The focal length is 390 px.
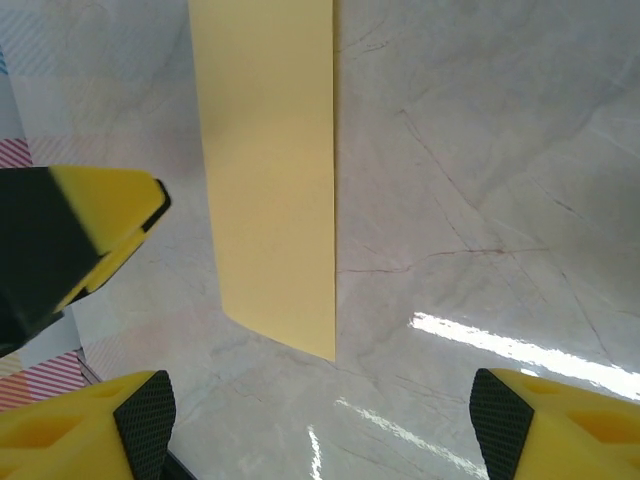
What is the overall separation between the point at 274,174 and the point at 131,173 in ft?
0.214

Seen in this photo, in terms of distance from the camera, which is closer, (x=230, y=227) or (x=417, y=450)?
(x=417, y=450)

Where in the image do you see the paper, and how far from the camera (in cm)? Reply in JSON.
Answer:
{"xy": [271, 170], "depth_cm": 19.5}

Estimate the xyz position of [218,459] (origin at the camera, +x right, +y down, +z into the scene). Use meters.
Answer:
(-0.084, 0.190, 0.339)

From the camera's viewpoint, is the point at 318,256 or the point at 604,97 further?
the point at 318,256

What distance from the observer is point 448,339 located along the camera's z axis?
14.9 centimetres

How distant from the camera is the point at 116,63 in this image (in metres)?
0.285

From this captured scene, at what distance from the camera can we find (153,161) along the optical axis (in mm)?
282

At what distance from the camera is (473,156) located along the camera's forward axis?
125mm

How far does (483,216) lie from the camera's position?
0.128m

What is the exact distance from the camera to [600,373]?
4.53 inches

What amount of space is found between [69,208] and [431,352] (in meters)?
0.146

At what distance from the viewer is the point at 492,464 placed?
0.083 metres

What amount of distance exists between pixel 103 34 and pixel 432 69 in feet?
0.887

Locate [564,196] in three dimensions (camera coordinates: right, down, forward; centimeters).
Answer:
(7.1, -1.3, 11.0)

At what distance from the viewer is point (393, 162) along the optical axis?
146 mm

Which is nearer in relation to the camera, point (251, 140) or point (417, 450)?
point (417, 450)

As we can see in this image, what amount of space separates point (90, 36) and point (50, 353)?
53.2 cm
